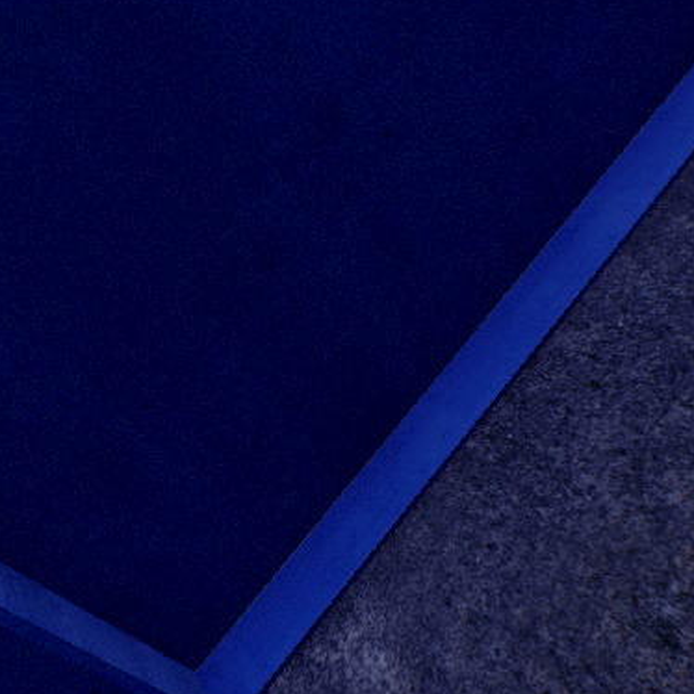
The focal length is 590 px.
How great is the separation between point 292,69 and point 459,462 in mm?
2392

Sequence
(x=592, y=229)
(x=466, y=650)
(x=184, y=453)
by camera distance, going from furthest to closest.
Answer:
(x=592, y=229) → (x=184, y=453) → (x=466, y=650)

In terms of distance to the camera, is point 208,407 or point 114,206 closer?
point 114,206

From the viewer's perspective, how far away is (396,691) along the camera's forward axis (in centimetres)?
289

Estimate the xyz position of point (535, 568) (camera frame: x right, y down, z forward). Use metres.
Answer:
(0.90, 1.10, 3.01)

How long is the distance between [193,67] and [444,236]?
1.87m

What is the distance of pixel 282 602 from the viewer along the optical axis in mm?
3570

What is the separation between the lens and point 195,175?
2982mm

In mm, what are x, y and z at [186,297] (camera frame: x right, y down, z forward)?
(-854, -251, 3059)

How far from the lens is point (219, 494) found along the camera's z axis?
11.1ft

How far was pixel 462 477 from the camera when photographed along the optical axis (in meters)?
3.62

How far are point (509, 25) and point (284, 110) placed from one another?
5.47 ft

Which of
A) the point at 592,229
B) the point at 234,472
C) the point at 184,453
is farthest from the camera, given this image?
the point at 592,229

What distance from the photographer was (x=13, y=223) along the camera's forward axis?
8.24 ft

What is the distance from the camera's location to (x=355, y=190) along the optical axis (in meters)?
3.57

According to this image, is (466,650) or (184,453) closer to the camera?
(466,650)

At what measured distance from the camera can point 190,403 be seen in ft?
10.4

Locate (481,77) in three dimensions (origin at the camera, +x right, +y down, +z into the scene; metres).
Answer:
(0.77, -1.61, 3.97)

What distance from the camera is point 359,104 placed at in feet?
11.4

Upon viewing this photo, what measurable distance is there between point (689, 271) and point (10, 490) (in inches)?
155

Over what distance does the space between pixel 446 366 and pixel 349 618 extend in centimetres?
184

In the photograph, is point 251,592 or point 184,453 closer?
point 184,453

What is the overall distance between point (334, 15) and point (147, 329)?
6.22ft
